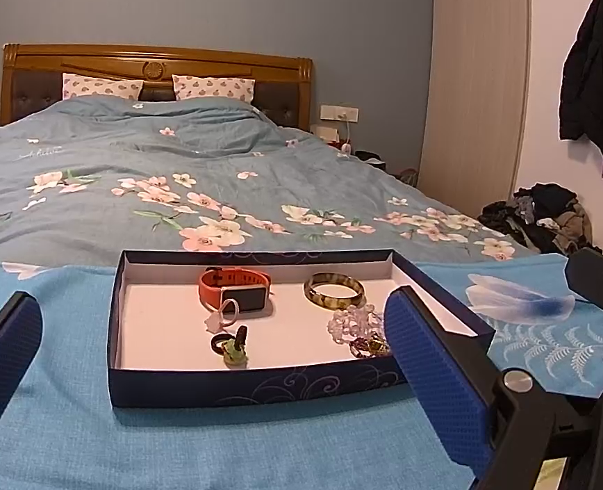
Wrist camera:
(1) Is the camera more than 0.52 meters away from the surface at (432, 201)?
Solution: Yes.
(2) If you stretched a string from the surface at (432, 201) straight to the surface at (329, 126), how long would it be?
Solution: 1.471 meters.
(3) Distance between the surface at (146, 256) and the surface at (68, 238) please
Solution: 0.254 meters.
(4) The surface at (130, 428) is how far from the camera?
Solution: 0.229 meters.
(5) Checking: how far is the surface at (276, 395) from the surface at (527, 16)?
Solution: 2.240 meters.
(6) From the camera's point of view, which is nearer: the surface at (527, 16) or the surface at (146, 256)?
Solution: The surface at (146, 256).
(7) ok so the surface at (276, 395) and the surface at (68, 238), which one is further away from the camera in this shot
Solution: The surface at (68, 238).
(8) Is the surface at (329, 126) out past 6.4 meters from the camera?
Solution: No.
